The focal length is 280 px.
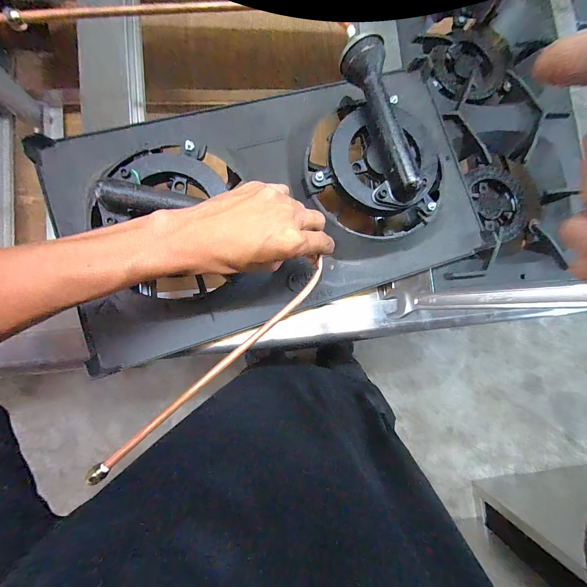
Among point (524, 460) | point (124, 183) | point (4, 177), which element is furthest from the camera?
point (524, 460)

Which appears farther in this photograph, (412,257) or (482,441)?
(482,441)

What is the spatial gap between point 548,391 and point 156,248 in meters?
1.926

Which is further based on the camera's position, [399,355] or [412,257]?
[399,355]

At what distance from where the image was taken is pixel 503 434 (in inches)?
54.70

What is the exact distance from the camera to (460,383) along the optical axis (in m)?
1.398

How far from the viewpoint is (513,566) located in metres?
1.204

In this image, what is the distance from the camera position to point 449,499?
1.328 meters

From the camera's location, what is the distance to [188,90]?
0.434 meters

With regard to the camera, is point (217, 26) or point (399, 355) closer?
point (217, 26)

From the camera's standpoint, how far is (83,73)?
35.2cm

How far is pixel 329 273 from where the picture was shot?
36.8 centimetres

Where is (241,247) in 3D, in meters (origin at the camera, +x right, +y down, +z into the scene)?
(-0.043, -0.038, 0.227)

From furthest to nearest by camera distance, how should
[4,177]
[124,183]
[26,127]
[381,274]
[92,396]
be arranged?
[26,127]
[4,177]
[92,396]
[381,274]
[124,183]

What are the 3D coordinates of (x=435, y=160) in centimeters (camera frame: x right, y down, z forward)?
(17.6, -16.5, 34.2)

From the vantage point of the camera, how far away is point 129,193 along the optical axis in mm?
259

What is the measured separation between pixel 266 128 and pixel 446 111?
27.4 centimetres

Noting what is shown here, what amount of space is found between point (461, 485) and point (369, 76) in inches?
70.30

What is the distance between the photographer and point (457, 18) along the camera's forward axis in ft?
1.580

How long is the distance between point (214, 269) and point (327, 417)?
280mm

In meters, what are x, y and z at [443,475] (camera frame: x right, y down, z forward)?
(0.736, 0.892, 1.358)

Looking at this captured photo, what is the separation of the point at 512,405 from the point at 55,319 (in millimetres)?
1788
